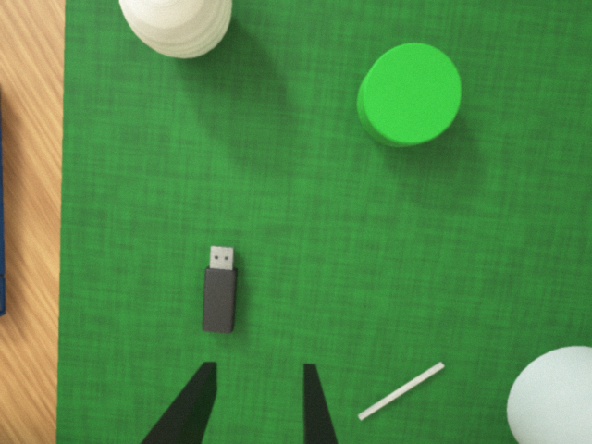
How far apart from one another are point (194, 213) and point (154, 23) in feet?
0.299

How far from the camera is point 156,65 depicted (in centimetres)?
19.3

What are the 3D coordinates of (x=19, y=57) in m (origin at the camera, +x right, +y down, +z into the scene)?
(-0.142, -0.085, 0.195)

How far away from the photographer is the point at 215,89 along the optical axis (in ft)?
0.638

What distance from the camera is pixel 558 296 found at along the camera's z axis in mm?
206

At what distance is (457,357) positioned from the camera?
21.2 cm

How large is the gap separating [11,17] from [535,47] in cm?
26.5

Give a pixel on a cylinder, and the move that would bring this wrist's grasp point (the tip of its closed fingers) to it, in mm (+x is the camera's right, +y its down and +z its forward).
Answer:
(410, 95), offset (64, -108, 48)

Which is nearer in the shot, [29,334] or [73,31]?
[73,31]

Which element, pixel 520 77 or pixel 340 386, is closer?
pixel 520 77

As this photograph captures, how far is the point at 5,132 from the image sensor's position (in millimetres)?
200

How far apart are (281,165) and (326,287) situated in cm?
7.1

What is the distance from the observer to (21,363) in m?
0.218

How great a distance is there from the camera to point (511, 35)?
0.188m

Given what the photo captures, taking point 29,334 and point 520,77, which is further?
point 29,334

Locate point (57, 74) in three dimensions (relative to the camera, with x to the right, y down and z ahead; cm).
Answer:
(-12.3, -7.6, 19.5)

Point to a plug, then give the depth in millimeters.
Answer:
(220, 290), 200 millimeters

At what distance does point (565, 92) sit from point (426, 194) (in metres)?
0.085

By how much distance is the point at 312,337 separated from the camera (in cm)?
21.2
